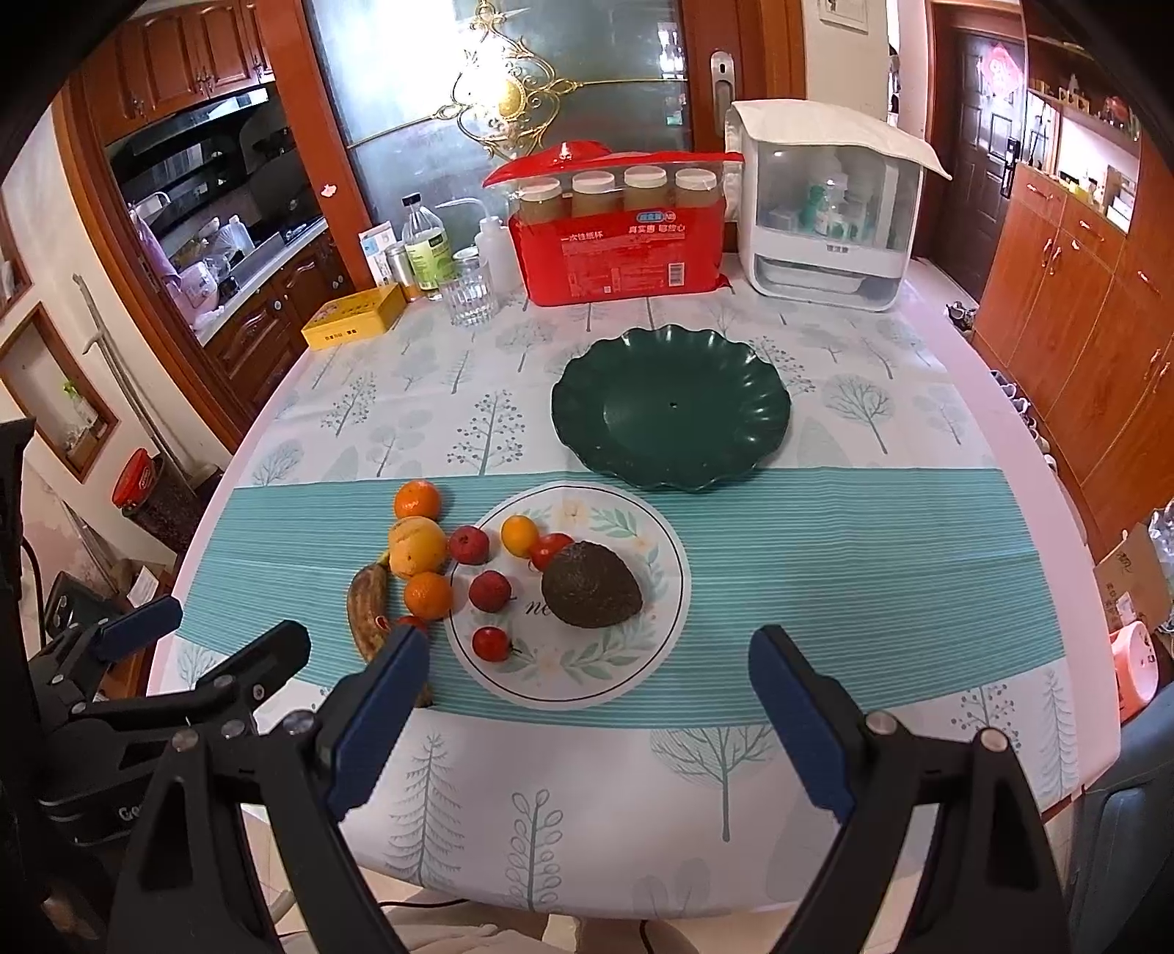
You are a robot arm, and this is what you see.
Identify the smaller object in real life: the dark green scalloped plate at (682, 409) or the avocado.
avocado
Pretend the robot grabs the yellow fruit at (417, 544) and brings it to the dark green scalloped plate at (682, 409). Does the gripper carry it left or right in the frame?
right
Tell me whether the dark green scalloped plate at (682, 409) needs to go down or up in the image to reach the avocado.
down
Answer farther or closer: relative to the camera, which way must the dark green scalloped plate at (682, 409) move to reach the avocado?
closer
